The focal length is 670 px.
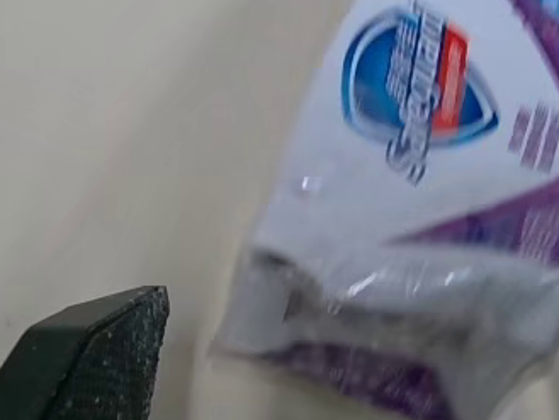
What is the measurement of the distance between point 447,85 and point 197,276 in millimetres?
55

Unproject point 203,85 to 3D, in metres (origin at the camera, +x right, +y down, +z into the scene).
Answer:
(-0.016, -0.027, 0.149)

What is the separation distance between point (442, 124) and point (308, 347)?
0.04 m

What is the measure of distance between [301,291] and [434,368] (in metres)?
0.02

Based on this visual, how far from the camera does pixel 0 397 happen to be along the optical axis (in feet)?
0.22

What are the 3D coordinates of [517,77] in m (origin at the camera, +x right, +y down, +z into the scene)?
(0.044, -0.024, 0.120)

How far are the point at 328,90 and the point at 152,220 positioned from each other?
4.2 cm

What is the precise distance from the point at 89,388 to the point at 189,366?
4.4cm

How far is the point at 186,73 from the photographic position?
0.15 m

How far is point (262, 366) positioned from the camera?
0.380 feet

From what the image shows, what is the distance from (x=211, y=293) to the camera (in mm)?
121

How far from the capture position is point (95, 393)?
0.244ft

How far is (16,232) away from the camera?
0.12 metres

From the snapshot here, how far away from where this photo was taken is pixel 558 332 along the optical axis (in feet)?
0.31

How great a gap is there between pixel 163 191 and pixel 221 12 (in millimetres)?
56

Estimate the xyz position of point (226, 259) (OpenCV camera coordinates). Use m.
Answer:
(-0.010, 0.009, 0.125)

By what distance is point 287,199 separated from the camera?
0.10 m

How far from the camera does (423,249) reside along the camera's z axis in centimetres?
9.8
